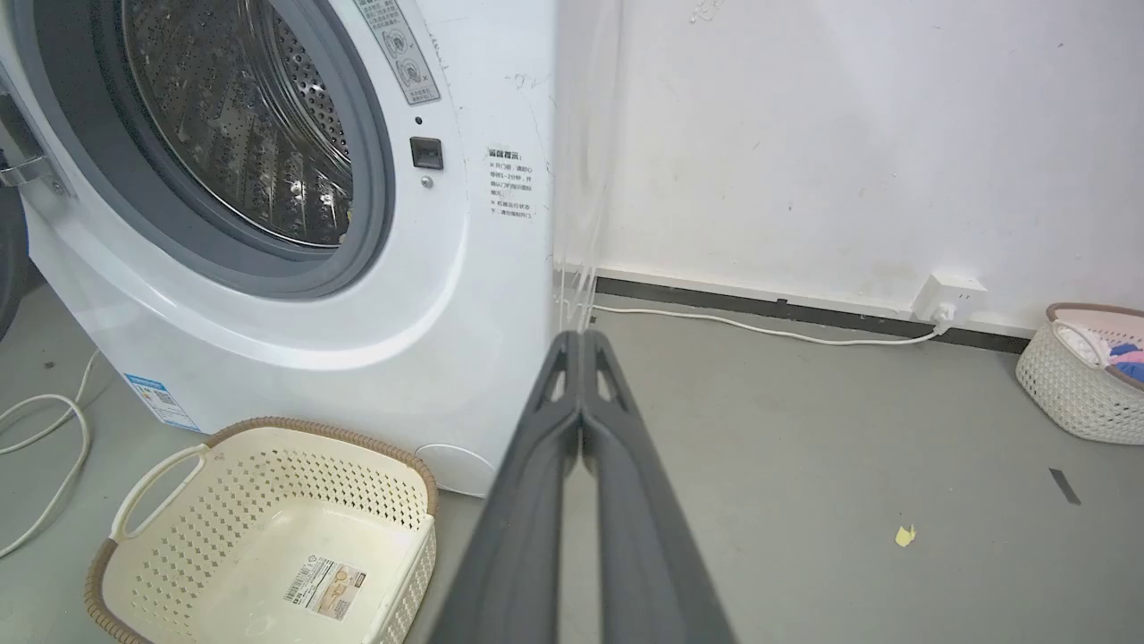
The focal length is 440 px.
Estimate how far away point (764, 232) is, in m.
0.843
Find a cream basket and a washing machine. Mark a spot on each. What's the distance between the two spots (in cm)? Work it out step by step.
Cream basket: at (269, 502), depth ≈ 57.0 cm
Washing machine: at (465, 295), depth ≈ 36.8 cm
Gap across the image ≈ 41.2 cm
Depth gap = 57.0 - 36.8 = 20.2 cm
Total distance = sqrt(gap across the image^2 + depth gap^2) = sqrt(41.2^2 + 20.2^2) = 45.9 cm
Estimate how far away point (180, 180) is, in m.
0.468
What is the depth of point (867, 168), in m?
0.742
